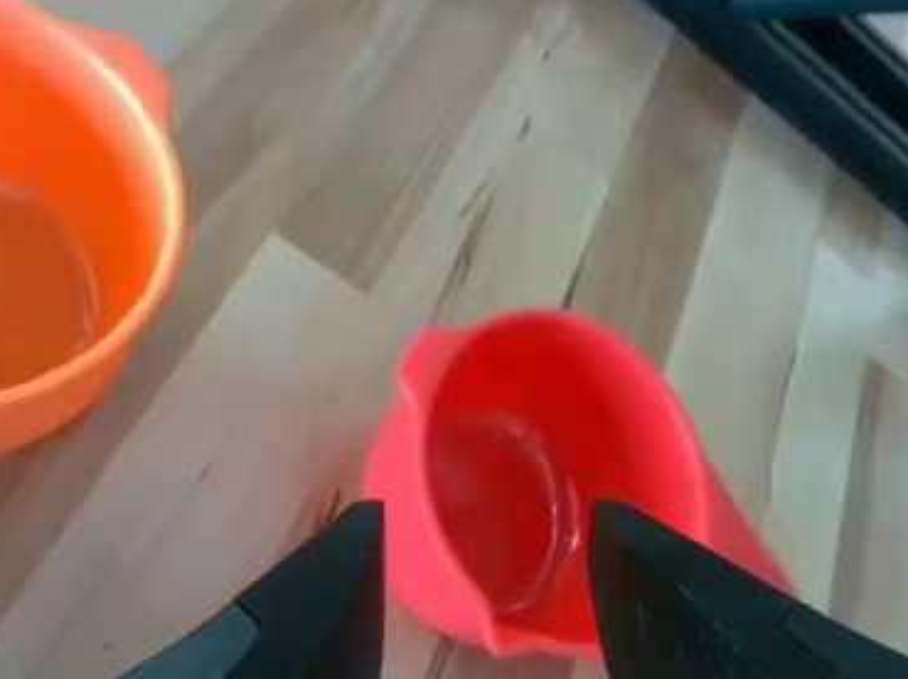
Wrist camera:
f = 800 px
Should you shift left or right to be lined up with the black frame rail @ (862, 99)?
Right
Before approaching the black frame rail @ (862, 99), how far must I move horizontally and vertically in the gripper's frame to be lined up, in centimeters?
Right: 18.5 cm, up: 6.2 cm
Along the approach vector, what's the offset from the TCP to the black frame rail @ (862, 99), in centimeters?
28.2 cm
